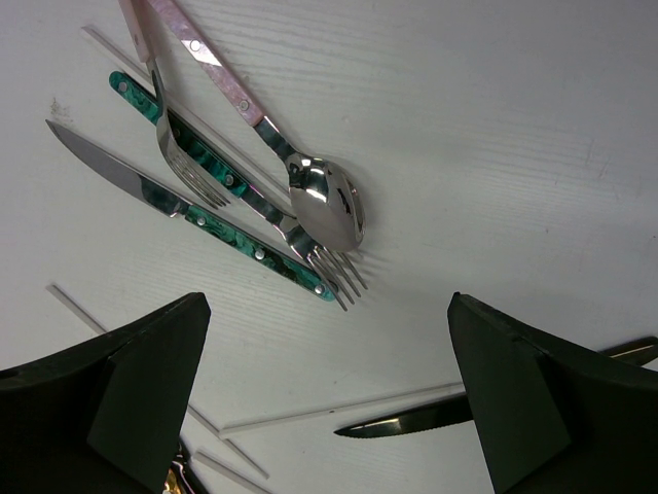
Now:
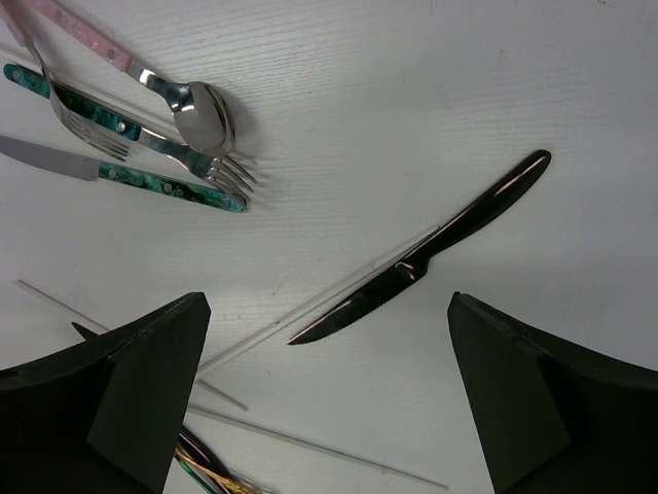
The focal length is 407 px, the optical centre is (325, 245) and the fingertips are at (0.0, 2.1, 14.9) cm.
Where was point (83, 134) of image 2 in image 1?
[181, 171]
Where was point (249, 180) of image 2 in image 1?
[350, 271]
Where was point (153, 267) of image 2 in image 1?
[213, 320]
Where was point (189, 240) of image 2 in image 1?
[262, 307]
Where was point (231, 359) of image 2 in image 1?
[268, 429]
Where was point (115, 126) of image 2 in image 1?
[222, 176]
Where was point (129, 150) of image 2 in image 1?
[227, 203]
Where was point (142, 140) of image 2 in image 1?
[247, 199]
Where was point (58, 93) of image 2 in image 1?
[171, 124]
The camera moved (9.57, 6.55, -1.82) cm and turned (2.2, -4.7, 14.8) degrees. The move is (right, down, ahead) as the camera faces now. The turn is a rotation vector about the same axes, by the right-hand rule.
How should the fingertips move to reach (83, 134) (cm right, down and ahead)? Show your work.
In image 1: (181, 171)
Lens distortion: small
With the camera's turn undone = (181, 171) rotated by (-2.2, 4.7, -14.8) degrees = (206, 222)
Disparity in x = 206 − 83 = 123 px
Pixels from centre = 206 − 325 = -119 px
Depth = (focal length × move right − pixels from centre × move ahead) ÷ disparity = (407 × 9.57 − (-119) × (-1.82)) ÷ 123 = (3894.99 − 216.58) ÷ 123 = 3678.41 ÷ 123 = 29.9 cm
Right of the camera ≈ -18.1 cm
Down from the camera ≈ -8.2 cm
Offset = (right, down, depth) − fingertips = (-18.1, -8.2, 29.9) − (0.0, 2.1, 14.9) = (-18.1, -10.3, 15.0) cm
Is that point where the fingertips would close? no
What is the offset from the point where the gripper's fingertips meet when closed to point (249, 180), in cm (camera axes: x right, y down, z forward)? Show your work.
In image 1: (350, 271)
Lens distortion: small
With the camera's turn undone = (350, 271) rotated by (-2.2, 4.7, -14.8) degrees = (391, 275)
Disparity in x = 391 − 249 = 142 px
Pixels from centre = 391 − 325 = 66 px
Depth = (focal length × move right − pixels from centre × move ahead) ÷ disparity = (407 × 9.57 − 66 × (-1.82)) ÷ 142 = (3894.99 − (-120.12)) ÷ 142 = 4015.11 ÷ 142 = 28.3 cm
Right of the camera = (x − centre x) × depth ÷ focal length = (249 − 325) × 28.3 ÷ 407 = -5.3 cm
Down from the camera = (y − centre y) × depth ÷ focal length = (180 − 245) × 28.3 ÷ 407 = -4.5 cm
Offset = (right, down, depth) − fingertips = (-5.3, -4.5, 28.3) − (0.0, 2.1, 14.9) = (-5.3, -6.6, 13.4) cm
Is that point where the fingertips would close? no
